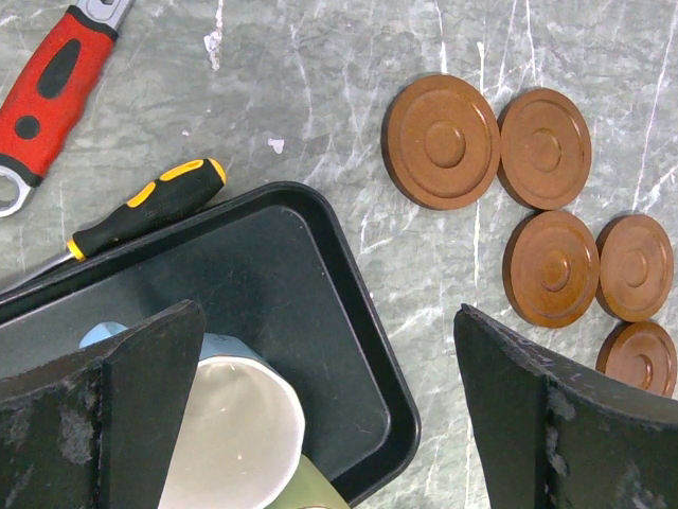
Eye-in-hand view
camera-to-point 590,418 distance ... 7 centimetres
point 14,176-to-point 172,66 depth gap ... 4 centimetres
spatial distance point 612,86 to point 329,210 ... 34 centimetres
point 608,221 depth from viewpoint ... 46 centimetres
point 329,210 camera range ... 33 centimetres
